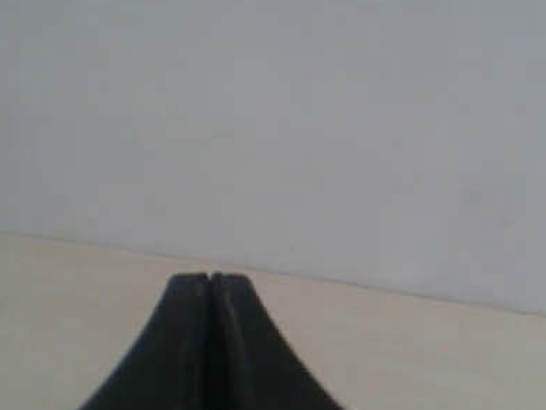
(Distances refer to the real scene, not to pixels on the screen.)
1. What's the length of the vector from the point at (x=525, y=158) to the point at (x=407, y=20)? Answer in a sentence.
The distance of the point at (x=525, y=158) from the point at (x=407, y=20) is about 0.179 m.
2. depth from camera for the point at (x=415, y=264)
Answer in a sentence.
The point at (x=415, y=264) lies at roughly 0.762 m from the camera.
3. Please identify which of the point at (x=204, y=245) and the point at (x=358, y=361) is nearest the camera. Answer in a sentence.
Weighing the point at (x=204, y=245) against the point at (x=358, y=361) for camera distance, the nearer is the point at (x=358, y=361).
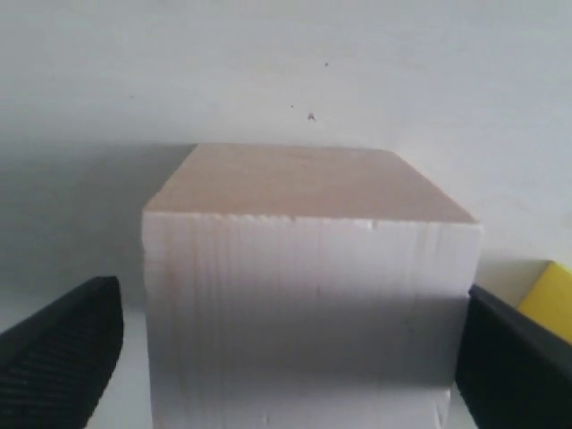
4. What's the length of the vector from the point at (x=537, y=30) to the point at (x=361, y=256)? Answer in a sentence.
The distance of the point at (x=537, y=30) from the point at (x=361, y=256) is about 0.123 m.
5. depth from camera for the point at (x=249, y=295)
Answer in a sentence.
The point at (x=249, y=295) lies at roughly 0.101 m from the camera.
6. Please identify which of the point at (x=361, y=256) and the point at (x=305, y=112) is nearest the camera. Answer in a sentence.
Weighing the point at (x=361, y=256) against the point at (x=305, y=112) for camera distance, the nearer is the point at (x=361, y=256).
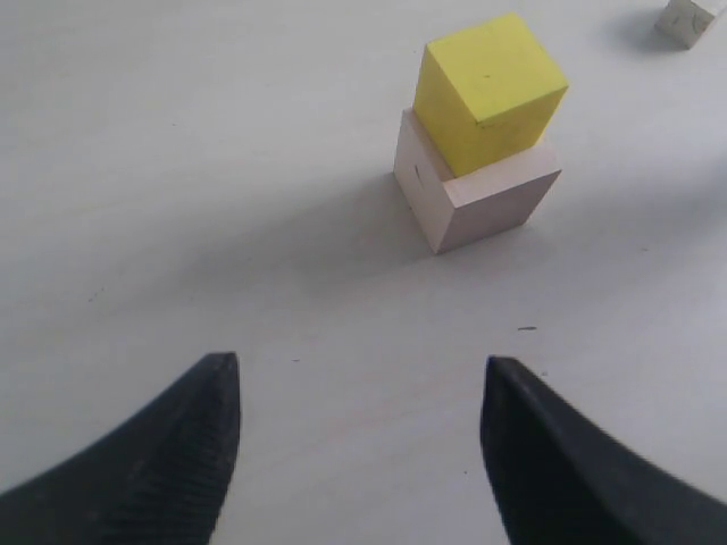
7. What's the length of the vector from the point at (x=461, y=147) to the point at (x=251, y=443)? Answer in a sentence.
The distance of the point at (x=461, y=147) from the point at (x=251, y=443) is about 0.226 m.
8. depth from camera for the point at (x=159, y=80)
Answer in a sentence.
The point at (x=159, y=80) lies at roughly 0.472 m from the camera.
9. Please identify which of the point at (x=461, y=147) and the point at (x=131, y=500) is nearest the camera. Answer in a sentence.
Weighing the point at (x=461, y=147) against the point at (x=131, y=500) for camera distance, the nearer is the point at (x=131, y=500).
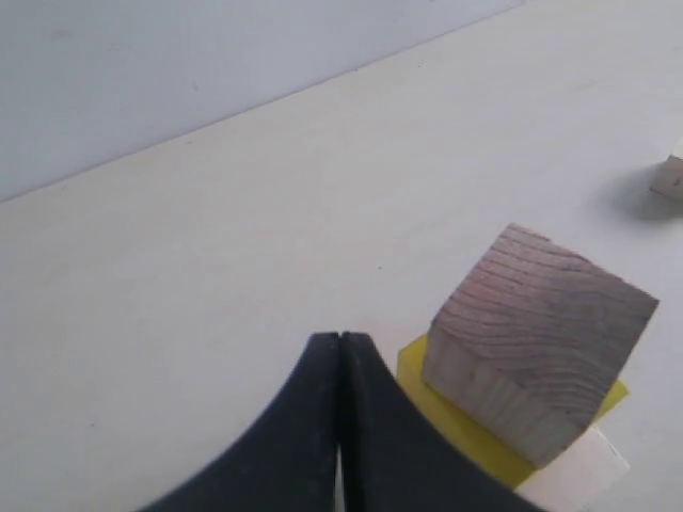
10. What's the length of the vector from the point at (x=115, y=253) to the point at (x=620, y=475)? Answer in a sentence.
The distance of the point at (x=115, y=253) from the point at (x=620, y=475) is about 0.362 m.
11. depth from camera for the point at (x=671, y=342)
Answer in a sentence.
The point at (x=671, y=342) lies at roughly 0.347 m from the camera.
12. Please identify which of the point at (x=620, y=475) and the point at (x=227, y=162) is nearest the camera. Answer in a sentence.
Weighing the point at (x=620, y=475) against the point at (x=227, y=162) for camera distance, the nearer is the point at (x=620, y=475).
